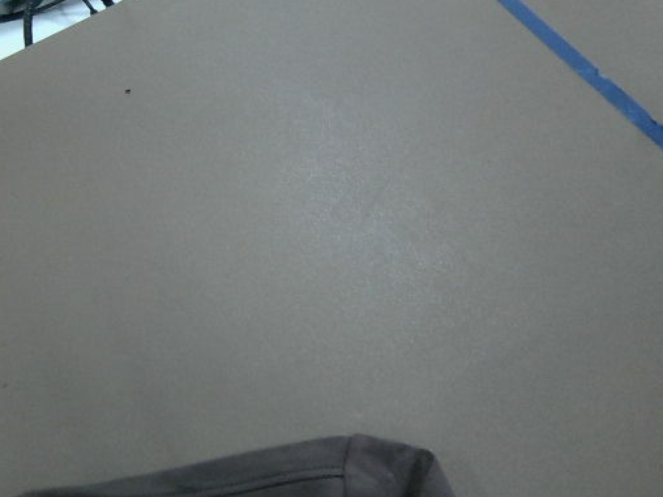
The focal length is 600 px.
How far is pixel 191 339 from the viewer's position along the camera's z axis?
0.906 ft

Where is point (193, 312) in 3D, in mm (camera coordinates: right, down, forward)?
(-64, 30, 283)

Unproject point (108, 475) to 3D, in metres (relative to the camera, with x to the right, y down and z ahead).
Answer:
(-0.093, 0.095, 0.252)

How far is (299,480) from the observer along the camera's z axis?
238mm

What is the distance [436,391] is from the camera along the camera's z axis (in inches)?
9.77

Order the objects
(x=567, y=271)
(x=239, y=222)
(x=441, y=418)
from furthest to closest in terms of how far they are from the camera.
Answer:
(x=239, y=222), (x=567, y=271), (x=441, y=418)

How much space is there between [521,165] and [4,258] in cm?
26.6

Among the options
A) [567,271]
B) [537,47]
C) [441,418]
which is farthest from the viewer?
[537,47]

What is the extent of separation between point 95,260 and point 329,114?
143mm

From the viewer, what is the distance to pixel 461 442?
0.237 meters

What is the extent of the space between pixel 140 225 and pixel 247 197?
0.057 m

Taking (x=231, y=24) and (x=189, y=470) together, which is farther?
(x=231, y=24)

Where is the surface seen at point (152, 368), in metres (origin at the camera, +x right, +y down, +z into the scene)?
(-0.081, 0.054, 0.272)

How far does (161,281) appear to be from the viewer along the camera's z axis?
29.4 centimetres

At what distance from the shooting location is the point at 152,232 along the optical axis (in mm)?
309

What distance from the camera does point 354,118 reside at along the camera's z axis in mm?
325

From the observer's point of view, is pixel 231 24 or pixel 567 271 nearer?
pixel 567 271

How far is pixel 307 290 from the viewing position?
0.280 metres

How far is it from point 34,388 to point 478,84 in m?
0.267

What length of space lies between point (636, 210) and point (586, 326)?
64 millimetres

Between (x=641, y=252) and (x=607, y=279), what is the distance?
2.1cm

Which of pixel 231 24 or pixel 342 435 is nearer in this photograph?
pixel 342 435

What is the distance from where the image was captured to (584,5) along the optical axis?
1.117 ft
